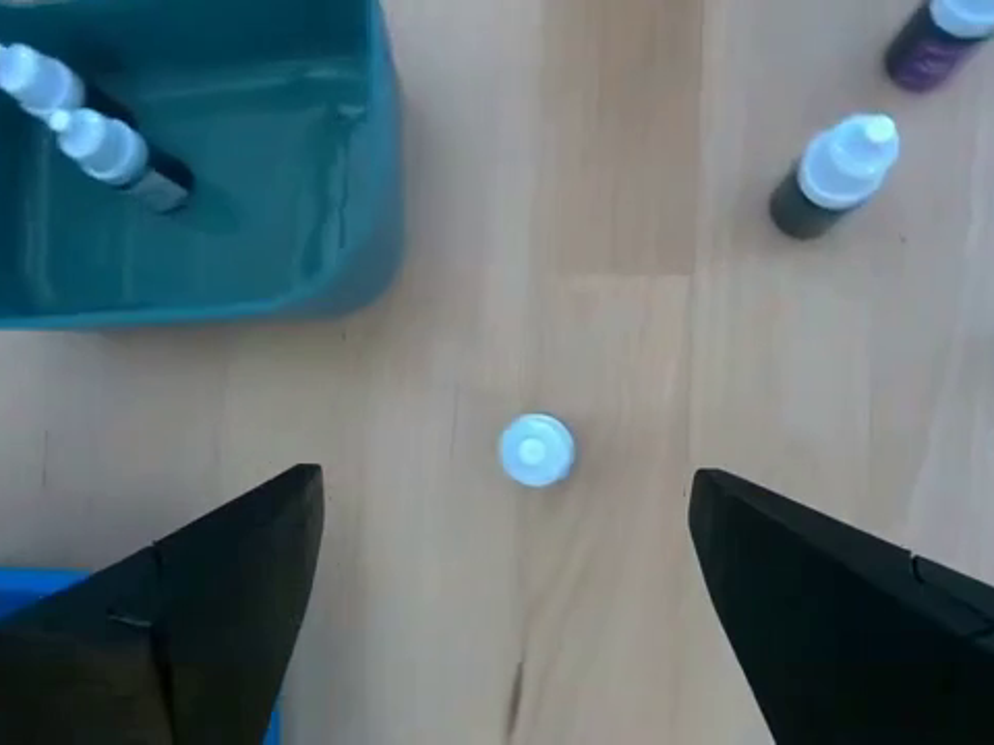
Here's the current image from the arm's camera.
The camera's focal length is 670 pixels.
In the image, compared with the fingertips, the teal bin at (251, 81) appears higher.
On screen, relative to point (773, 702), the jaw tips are higher.
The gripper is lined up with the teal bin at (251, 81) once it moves 74 mm left and 73 mm up.
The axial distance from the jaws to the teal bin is 145 mm.
